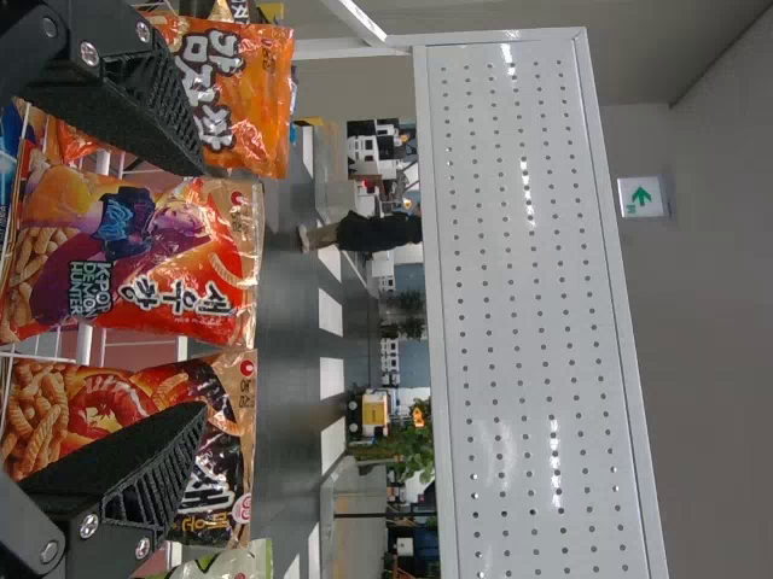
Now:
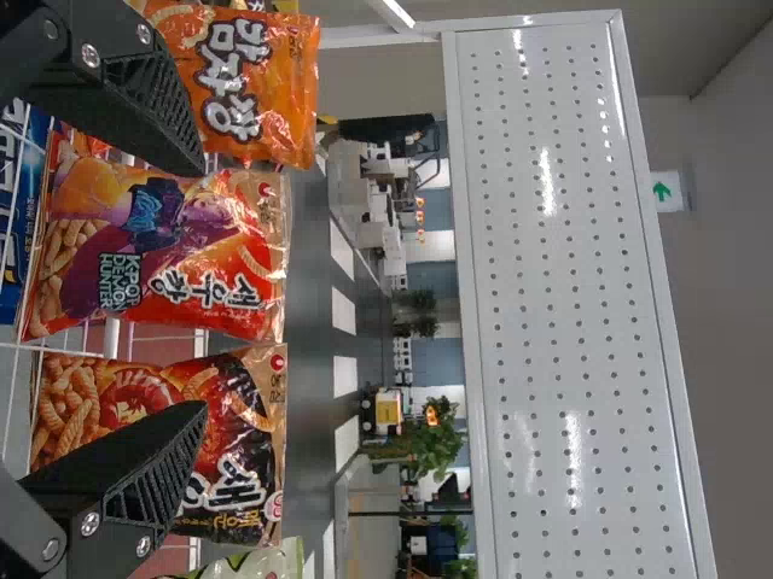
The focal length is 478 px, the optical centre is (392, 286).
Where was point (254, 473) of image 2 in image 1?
[222, 476]
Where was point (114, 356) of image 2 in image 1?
[86, 361]
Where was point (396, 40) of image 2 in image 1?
[371, 53]
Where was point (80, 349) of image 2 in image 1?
[52, 354]
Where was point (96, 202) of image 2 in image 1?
[66, 210]
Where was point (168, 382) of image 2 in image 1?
[137, 388]
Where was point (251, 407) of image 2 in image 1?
[220, 411]
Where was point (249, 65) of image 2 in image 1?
[222, 77]
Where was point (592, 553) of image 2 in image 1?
[550, 552]
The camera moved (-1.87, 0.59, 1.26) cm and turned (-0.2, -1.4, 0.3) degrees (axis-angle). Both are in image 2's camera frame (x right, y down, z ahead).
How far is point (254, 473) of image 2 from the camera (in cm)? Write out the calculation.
In image 1: (222, 476)
Lens distortion: small
Without the rotation = (222, 476) rotated by (0.2, 1.4, -0.3) degrees = (236, 473)
Shift in x = 236 - 254 = -18 px
Pixels from centre = 236 - 392 = -156 px
Depth = (focal length · move right - pixels from centre · move ahead) / shift = (478 · (-1.87) - (-156) · 1.26) / (-18) = (-893.86 - (-196.56)) / (-18) = -697.3 / (-18) = 38.7 cm
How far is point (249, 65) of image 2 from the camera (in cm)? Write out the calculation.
In image 1: (222, 77)
Lens distortion: small
Without the rotation = (222, 77) rotated by (0.2, 1.4, -0.3) degrees = (234, 78)
Shift in x = 234 - 249 = -15 px
Pixels from centre = 234 - 392 = -158 px
Depth = (focal length · move right - pixels from centre · move ahead) / shift = (478 · (-1.87) - (-158) · 1.26) / (-15) = (-893.86 - (-199.08)) / (-15) = -694.78 / (-15) = 46.3 cm
